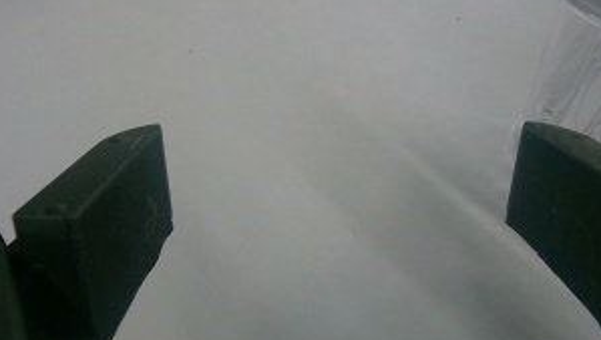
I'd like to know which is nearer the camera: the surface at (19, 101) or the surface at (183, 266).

The surface at (183, 266)

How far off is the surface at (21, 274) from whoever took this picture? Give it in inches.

Around 2.8 inches

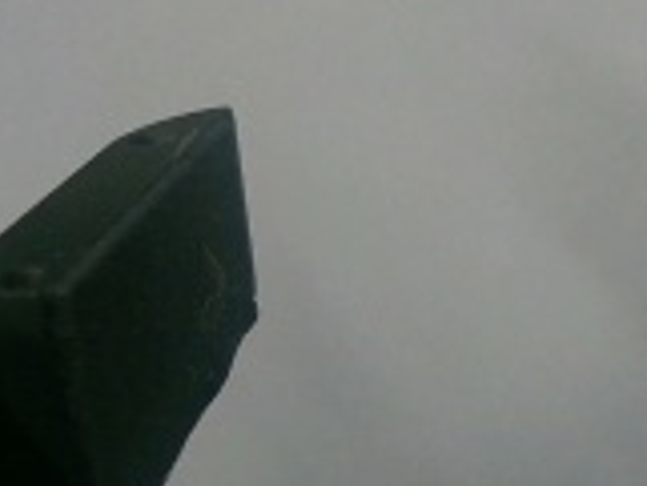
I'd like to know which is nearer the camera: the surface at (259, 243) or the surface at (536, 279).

The surface at (536, 279)

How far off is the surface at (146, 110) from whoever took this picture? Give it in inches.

Around 8.0 inches

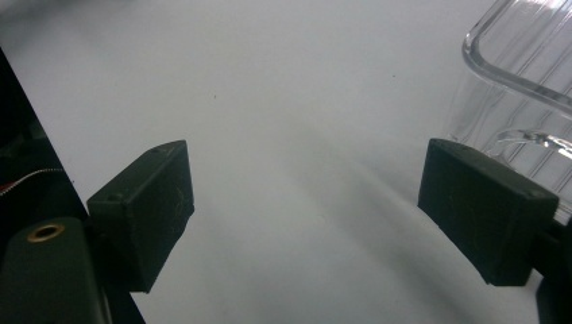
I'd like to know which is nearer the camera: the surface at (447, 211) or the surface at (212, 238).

The surface at (447, 211)

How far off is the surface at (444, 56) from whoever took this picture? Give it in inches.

Around 6.2 inches

